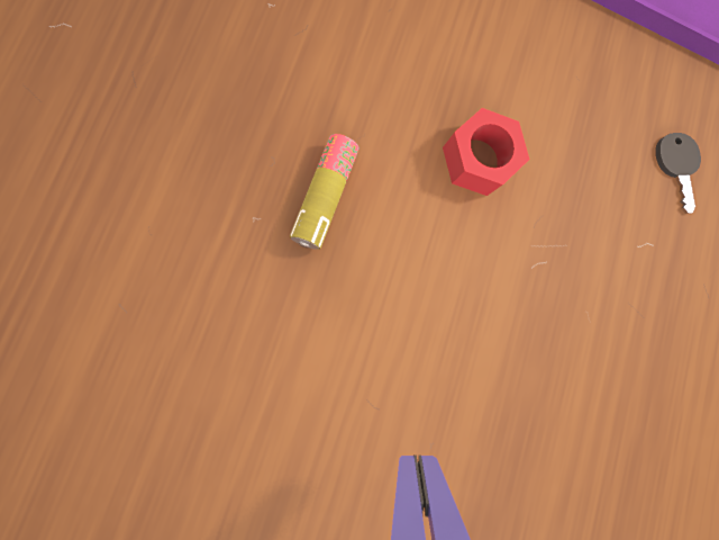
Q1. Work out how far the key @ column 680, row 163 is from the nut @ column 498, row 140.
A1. Approximately 103 mm.

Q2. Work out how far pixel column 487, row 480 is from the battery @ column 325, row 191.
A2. Approximately 145 mm.

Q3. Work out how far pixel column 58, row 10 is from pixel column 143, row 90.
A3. Approximately 52 mm.

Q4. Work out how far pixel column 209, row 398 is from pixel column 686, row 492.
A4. Approximately 224 mm.

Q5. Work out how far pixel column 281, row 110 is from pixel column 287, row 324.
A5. Approximately 99 mm.

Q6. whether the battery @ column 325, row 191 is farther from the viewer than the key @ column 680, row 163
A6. No.

